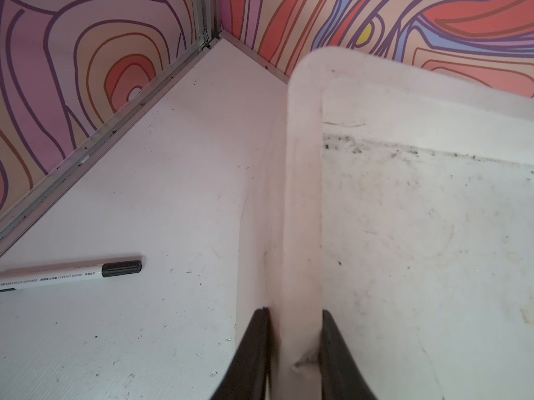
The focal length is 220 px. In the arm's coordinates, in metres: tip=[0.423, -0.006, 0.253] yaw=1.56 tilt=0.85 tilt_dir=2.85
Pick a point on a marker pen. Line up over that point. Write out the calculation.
Marker pen: pixel (129, 267)
Where the gripper would land: (290, 323)
Offset right in the picture ≈ -0.134 m
Offset up in the picture ≈ 0.030 m
Picture right, in the arm's axes = (cos(yaw), sin(yaw)) = (cos(1.56), sin(1.56)) = (0.011, 1.000)
Picture up, in the arm's axes = (-sin(yaw), cos(yaw)) = (-1.000, 0.011)
Move = offset right × picture right + offset up × picture up = -0.134 × (0.011, 1.000) + 0.030 × (-1.000, 0.011) = (-0.031, -0.134) m
New position = tip + move = (0.423, -0.006) + (-0.031, -0.134) = (0.392, -0.140) m
Length of the move = √((-0.031)² + (-0.134)²) = 0.138 m
Already lined up (within 0.02 m)? 0.138 ≥ 0.02, so no
